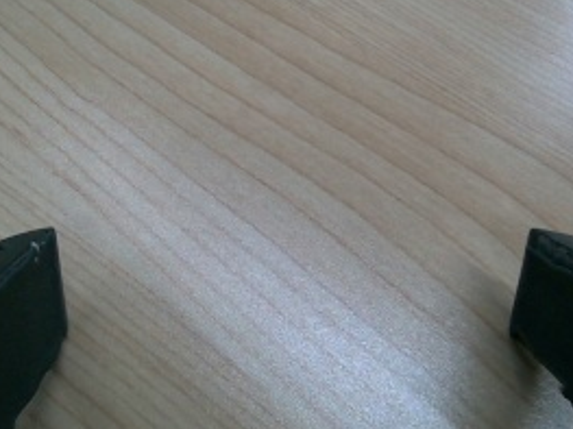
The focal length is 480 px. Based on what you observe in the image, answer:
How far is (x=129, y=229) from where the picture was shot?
0.347ft

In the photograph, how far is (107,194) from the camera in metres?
0.109

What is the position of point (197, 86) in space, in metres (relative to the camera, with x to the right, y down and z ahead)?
(-0.024, -0.035, 0.126)

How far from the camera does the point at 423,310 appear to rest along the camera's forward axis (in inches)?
4.04

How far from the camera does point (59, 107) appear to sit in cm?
12.0

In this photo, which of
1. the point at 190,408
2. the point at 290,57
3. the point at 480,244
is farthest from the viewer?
the point at 290,57

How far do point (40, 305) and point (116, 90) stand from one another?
0.071 metres

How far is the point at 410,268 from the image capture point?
10.7 cm

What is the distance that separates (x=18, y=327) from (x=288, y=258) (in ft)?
0.185

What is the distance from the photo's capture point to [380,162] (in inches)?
4.69

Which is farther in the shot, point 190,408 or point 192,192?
point 192,192

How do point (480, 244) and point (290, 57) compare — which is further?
point (290, 57)

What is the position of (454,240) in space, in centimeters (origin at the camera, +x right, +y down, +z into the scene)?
(3.8, 0.6, 11.1)

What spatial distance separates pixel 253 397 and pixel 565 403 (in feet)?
0.199

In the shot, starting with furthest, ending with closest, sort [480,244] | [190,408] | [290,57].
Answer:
[290,57] → [480,244] → [190,408]

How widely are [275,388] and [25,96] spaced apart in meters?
0.099

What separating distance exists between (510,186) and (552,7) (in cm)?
6.8

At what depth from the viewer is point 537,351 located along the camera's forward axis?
9.2 centimetres

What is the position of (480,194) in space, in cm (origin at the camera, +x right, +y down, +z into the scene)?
(4.6, -0.5, 11.7)

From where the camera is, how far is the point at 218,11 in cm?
14.0

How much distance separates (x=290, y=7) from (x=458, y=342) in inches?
4.09

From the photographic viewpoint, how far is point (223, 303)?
0.327 ft

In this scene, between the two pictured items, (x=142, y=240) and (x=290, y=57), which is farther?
(x=290, y=57)
